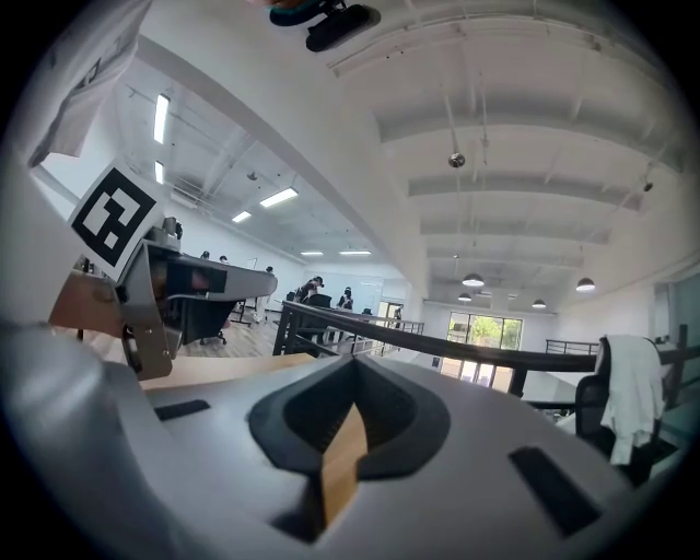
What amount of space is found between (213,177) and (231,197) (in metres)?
1.04

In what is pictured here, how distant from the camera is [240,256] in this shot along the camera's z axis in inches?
179.42

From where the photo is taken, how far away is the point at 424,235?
424.5 centimetres

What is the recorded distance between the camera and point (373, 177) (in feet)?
6.81

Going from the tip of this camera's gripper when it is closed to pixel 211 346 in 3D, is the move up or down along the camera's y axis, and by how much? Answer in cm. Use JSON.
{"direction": "down", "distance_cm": 92.4}

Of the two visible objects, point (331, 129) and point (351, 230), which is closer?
point (331, 129)

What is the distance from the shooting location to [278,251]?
548.6 cm

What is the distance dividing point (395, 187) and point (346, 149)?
1.44 meters

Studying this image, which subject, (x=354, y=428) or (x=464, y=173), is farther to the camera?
(x=464, y=173)

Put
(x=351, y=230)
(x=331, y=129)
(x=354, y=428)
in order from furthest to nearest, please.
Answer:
(x=351, y=230) → (x=331, y=129) → (x=354, y=428)

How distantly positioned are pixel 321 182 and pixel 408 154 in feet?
6.29

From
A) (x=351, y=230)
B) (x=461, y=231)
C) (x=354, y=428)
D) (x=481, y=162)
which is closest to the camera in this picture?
(x=354, y=428)

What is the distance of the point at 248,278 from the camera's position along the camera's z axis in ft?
0.48

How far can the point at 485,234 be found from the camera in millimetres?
3375

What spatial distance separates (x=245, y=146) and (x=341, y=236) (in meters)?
3.85

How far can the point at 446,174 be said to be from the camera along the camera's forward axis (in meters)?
2.53

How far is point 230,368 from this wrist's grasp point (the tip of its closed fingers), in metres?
0.67

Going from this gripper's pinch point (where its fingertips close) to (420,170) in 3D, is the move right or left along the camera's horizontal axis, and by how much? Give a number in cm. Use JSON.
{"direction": "right", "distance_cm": 122.1}

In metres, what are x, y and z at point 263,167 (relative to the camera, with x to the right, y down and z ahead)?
(-1.976, -2.354, 2.926)

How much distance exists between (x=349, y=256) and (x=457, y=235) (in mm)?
3421

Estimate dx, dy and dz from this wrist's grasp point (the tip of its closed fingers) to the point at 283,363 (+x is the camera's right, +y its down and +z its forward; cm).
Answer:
(-32.8, 35.9, 58.9)

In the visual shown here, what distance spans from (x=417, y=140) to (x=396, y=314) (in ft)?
14.46

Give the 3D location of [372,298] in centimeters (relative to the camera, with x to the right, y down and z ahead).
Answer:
(56.8, 67.7, 520.8)

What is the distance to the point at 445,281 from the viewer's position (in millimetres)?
5633

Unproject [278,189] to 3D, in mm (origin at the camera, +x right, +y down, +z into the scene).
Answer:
(-1896, -2168, 3628)

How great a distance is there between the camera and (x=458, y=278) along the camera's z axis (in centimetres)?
543.7

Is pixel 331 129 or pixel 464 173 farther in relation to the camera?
pixel 464 173
